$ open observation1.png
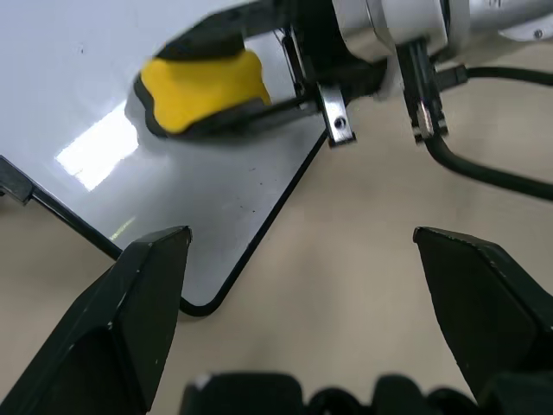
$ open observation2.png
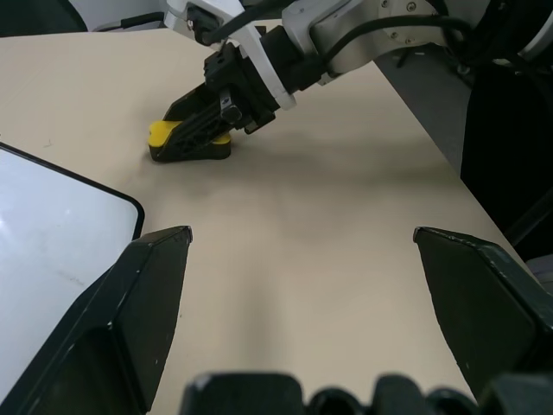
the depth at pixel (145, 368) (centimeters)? 6.7 cm
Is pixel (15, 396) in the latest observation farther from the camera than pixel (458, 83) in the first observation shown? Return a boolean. False
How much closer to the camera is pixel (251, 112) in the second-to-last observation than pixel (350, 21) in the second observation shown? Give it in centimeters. 5.9 cm
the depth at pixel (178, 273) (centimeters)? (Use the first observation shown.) 9.4 cm
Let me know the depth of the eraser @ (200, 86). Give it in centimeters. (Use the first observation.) 17.9 cm
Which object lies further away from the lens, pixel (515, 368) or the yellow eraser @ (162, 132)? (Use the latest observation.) The yellow eraser @ (162, 132)
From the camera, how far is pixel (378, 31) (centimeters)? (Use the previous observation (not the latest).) 12.2 cm
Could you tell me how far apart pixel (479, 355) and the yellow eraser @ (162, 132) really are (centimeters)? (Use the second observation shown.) 28.7 cm
